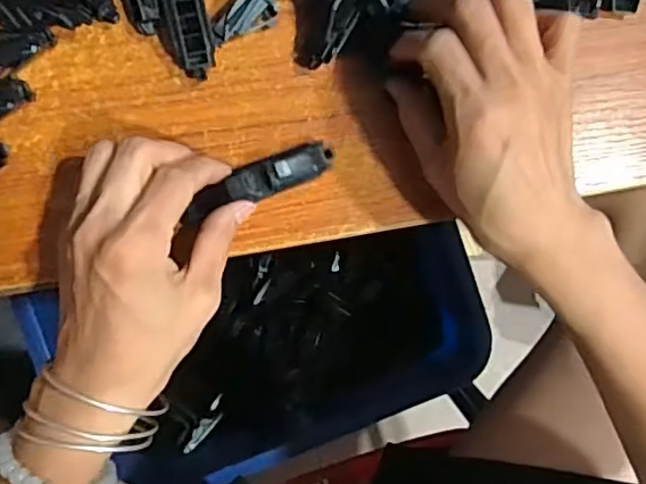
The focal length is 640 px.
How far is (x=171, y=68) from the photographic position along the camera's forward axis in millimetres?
331

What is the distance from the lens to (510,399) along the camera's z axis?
483mm

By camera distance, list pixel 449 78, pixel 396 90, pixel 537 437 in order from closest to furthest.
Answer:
pixel 449 78, pixel 396 90, pixel 537 437

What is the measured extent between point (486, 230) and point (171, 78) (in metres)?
0.175

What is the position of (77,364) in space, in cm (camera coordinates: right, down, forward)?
(-10.3, 5.1, 28.2)

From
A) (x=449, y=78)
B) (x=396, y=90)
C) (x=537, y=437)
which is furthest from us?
(x=537, y=437)

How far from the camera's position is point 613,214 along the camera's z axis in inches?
17.15

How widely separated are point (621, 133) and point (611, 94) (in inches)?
0.88

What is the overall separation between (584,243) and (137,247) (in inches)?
7.73

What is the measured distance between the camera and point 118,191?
0.919 feet

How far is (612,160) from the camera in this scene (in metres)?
0.348

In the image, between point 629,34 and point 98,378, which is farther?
point 629,34

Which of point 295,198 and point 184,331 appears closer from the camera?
point 184,331

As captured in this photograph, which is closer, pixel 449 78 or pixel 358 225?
pixel 449 78

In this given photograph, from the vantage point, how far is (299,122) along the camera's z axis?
33.6cm

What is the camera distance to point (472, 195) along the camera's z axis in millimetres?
278

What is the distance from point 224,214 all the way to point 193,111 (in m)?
0.060

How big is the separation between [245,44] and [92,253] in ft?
0.439

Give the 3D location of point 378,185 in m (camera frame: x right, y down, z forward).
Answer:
(0.030, -0.030, 0.337)

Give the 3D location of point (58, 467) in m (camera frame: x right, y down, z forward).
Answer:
(-0.111, 0.095, 0.284)

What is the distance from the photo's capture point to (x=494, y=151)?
263mm

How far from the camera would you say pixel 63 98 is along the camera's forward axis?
1.072ft

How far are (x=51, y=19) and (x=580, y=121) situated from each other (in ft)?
0.898
